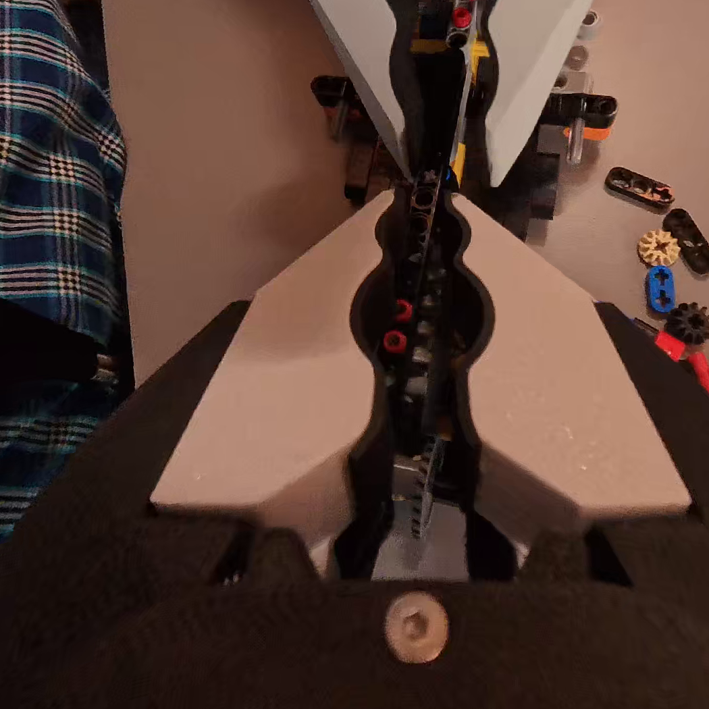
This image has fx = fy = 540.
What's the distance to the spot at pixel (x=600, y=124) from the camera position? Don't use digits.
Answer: One hundred fifty-seven millimetres.
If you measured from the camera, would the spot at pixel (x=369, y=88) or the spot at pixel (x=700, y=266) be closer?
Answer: The spot at pixel (x=369, y=88).
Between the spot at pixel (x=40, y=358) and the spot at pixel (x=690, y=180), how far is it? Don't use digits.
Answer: Two hundred eight millimetres.
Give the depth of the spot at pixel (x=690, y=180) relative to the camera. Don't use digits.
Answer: One hundred sixty-seven millimetres.
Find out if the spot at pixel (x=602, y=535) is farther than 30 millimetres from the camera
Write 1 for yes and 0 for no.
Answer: 1
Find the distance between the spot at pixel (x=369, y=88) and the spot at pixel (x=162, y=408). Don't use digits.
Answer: Ninety-three millimetres.
